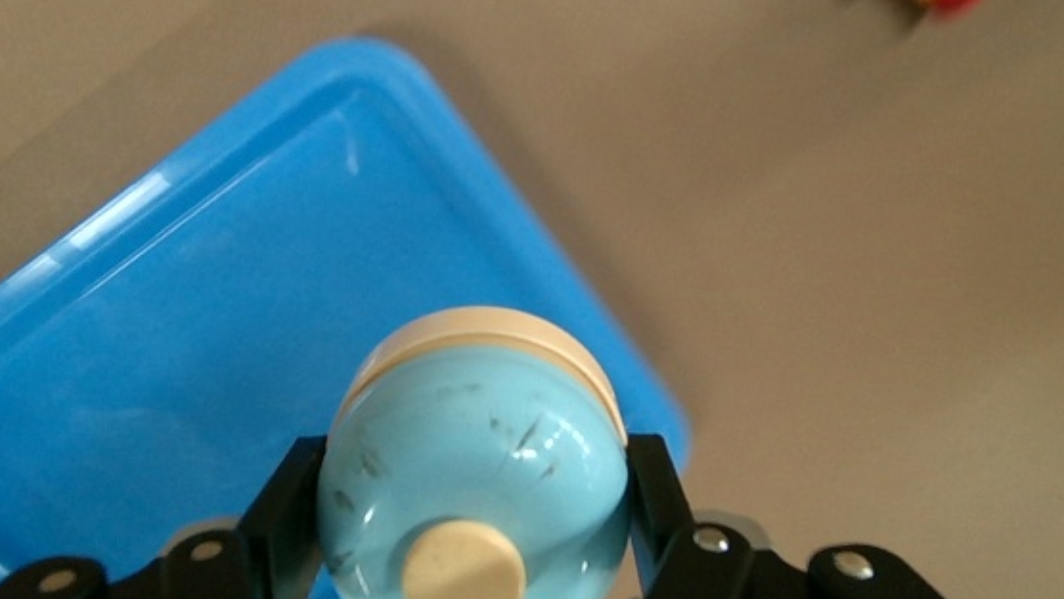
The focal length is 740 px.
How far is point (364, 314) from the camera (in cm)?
34.8
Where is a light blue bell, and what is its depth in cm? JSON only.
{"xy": [475, 488], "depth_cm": 11.7}
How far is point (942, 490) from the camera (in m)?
0.41
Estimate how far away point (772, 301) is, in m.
0.37
